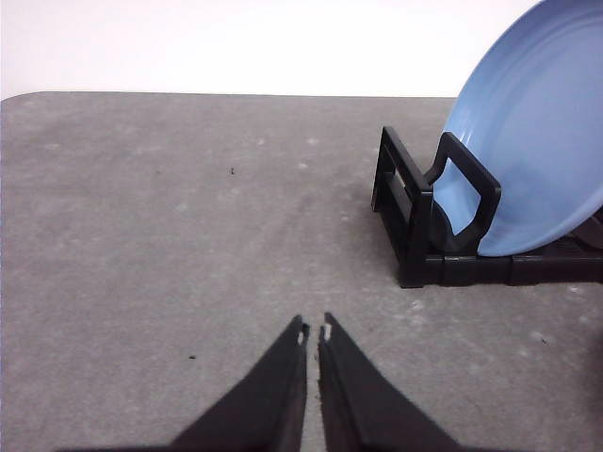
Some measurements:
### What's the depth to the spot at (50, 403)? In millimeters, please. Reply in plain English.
Maybe 225mm.

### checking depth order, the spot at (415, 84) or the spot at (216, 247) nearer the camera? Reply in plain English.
Going with the spot at (216, 247).

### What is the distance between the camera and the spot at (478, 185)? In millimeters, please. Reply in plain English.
Approximately 307mm.

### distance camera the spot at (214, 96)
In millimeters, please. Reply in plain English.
Depth: 691mm.

